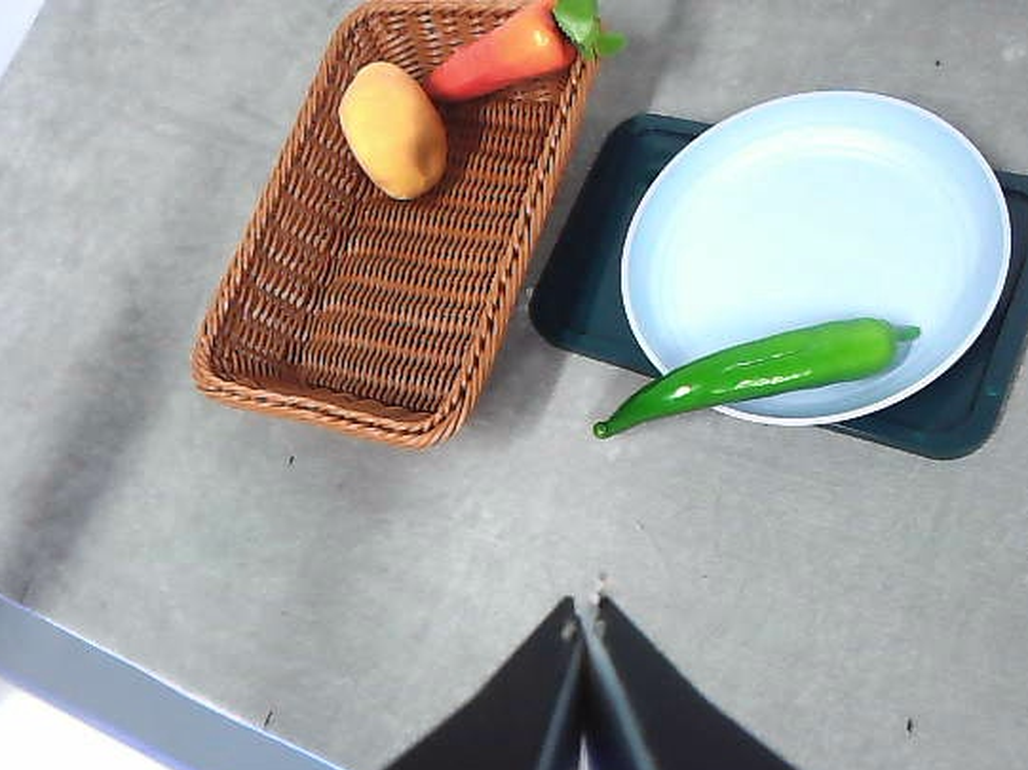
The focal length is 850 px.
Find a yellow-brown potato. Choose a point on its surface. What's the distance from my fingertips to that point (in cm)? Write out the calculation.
Where the fingertips would meet: pixel (584, 619), depth ~ 13.4 cm
Yellow-brown potato: pixel (390, 122), depth ~ 51.0 cm
Ahead = object depth - fingertip depth = 51.0 - 13.4 = 37.6 cm
Right of the fingertips ~ -11.5 cm
Down from the fingertips ~ -22.2 cm
Total distance = sqrt(ahead**2 + right**2 + down**2) = sqrt(37.6**2 + (-11.5)**2 + (-22.2)**2) = 45.2 cm
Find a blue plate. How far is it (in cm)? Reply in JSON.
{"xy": [821, 208], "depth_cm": 48.1}
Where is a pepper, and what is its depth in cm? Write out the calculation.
Pixel: (842, 350)
Edges: (626, 401), (918, 333)
Apparent span = sqrt((918 - 626)**2 + (401 - 333)**2) = 300 px
Actual span ~ 15.2 cm
Depth = focal length * actual span / apparent span = 850 * 15.2 / 300 = 43.1 cm
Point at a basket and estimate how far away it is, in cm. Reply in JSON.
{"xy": [361, 308], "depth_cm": 54.8}
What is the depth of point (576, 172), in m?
0.55
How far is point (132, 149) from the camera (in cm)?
68.4
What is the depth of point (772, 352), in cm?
42.5
